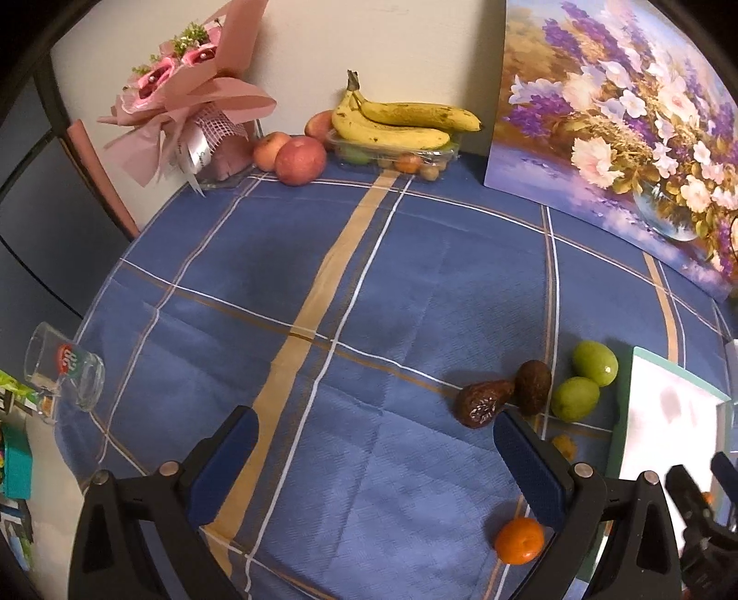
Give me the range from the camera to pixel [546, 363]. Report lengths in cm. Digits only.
22.1

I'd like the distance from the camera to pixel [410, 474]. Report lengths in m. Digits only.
0.190

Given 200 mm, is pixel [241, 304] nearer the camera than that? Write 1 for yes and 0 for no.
0

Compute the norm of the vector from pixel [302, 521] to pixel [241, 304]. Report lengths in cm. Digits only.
21.2

